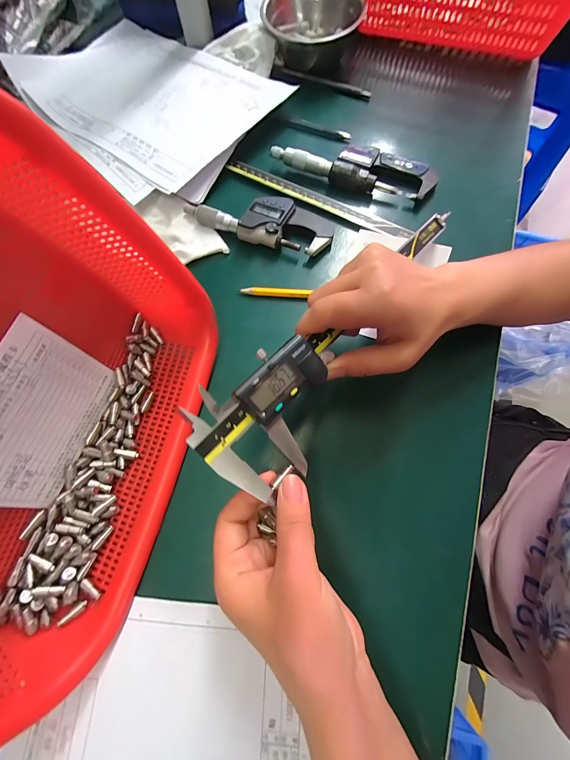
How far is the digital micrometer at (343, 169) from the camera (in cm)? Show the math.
Edges: (272, 157), (438, 179)
Actual size ≈ 19.1 cm
Size in pixels = √((438 - 272)² + (179 - 157)²) = 167 px
Focal length ≈ 290 px
Depth = focal length · actual size / size in pixels = 290 · 19.1 / 167 = 33.2 cm
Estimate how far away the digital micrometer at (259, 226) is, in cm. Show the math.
Edges: (185, 204), (332, 236)
Actual size ≈ 15.8 cm
Size in pixels = √((332 - 185)² + (236 - 204)²) = 150 px
Depth = focal length · actual size / size in pixels = 290 · 15.8 / 150 = 30.5 cm
